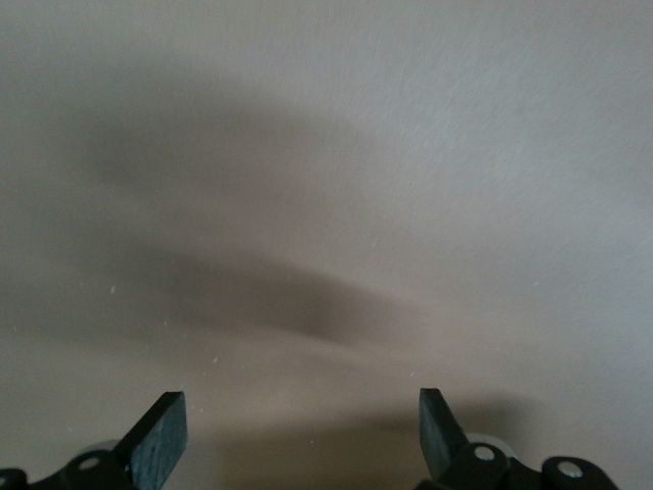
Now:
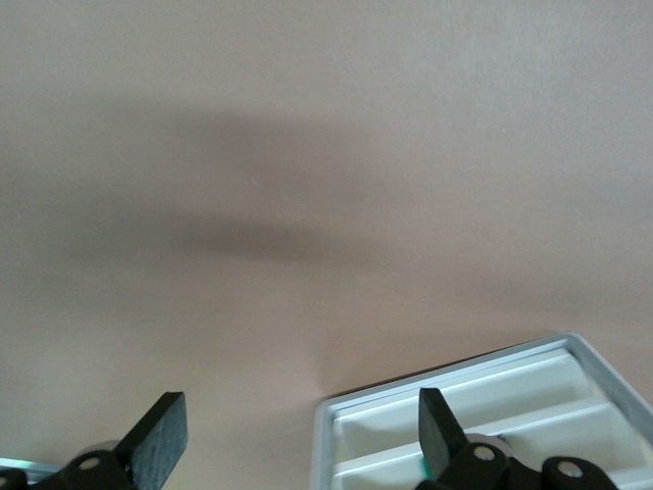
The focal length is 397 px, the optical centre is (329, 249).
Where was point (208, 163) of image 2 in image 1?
[32, 254]
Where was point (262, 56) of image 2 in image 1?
[157, 96]
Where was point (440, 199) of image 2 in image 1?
[416, 372]
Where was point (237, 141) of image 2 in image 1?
[91, 228]
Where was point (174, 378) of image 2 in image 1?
out of view
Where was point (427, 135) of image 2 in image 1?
[416, 278]
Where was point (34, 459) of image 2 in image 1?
out of view
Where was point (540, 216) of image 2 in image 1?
[552, 415]
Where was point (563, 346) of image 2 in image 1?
out of view
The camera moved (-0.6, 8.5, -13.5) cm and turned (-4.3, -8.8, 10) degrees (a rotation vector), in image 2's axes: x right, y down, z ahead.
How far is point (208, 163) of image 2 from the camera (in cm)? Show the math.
Match in image 1: (32, 254)
Lens distortion: small
Corrected for the turn = (32, 254) rotated by (4.3, 8.8, -10) degrees = (121, 267)
Parallax in y = 267 - 163 = 104 px
Pixels from centre = 267 - 249 = 18 px
Depth = (focal length * move down - pixels from centre * move ahead) / parallax = (397 * 8.5 - 18 * (-13.5)) / 104 = (3374.5 - (-243)) / 104 = 3617.5 / 104 = 34.8 cm
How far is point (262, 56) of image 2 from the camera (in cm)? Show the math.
Match in image 1: (157, 96)
Lens distortion: small
Corrected for the turn = (157, 96) rotated by (4.3, 8.8, -10) degrees = (196, 97)
Parallax in x = 196 - 262 = -66 px
Pixels from centre = 196 - 329 = -133 px
Depth = (focal length * move right - pixels from centre * move ahead) / parallax = (397 * (-0.6) - (-133) * (-13.5)) / (-66) = (-238.2 - 1795.5) / (-66) = -2033.7 / (-66) = 30.8 cm
